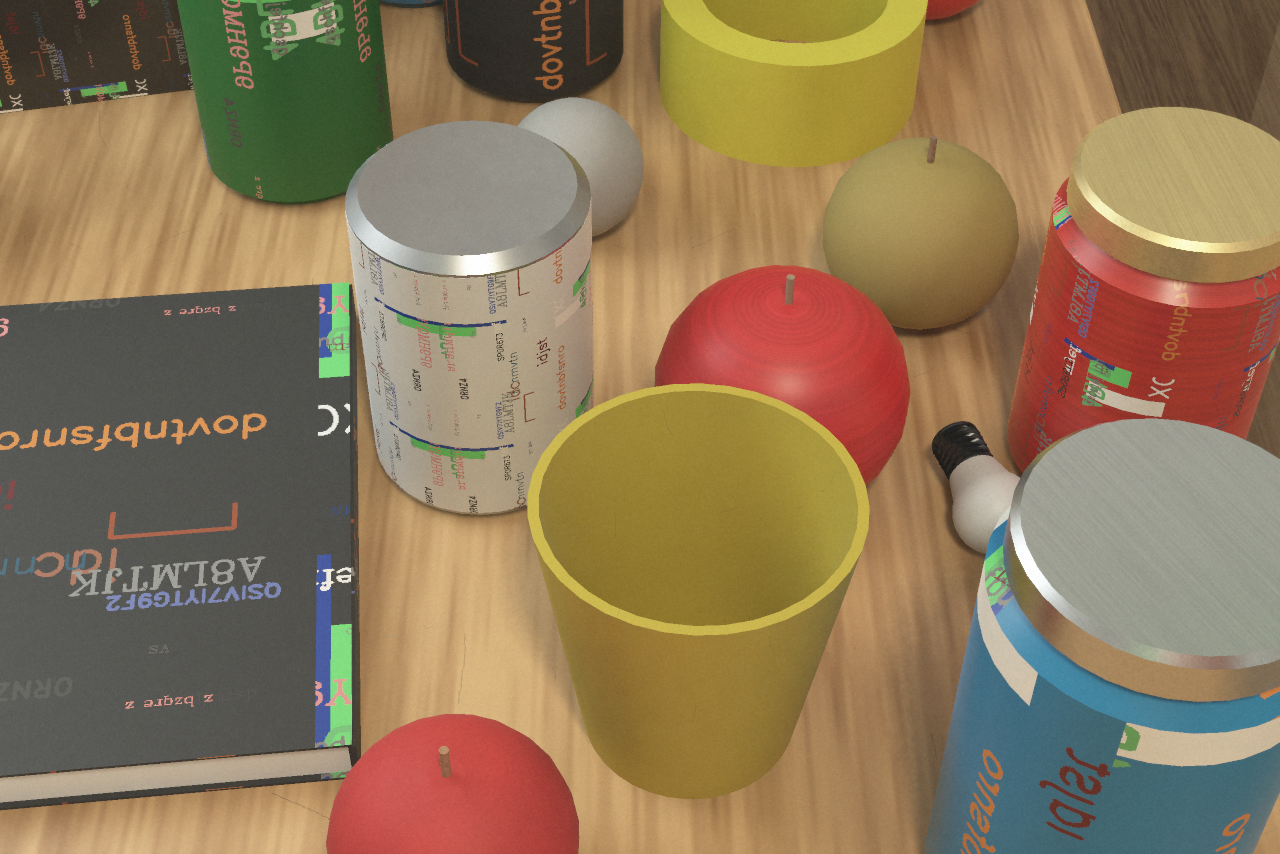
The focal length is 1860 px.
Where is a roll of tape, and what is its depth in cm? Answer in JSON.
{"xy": [790, 82], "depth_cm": 72.0}
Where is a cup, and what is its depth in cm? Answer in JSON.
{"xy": [695, 552], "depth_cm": 55.8}
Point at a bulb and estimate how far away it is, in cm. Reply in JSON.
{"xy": [973, 482], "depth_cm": 59.3}
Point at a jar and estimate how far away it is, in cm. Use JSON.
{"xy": [1155, 280], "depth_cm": 54.0}
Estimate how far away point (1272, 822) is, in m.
0.532
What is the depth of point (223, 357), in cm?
64.2
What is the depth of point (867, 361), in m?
0.570
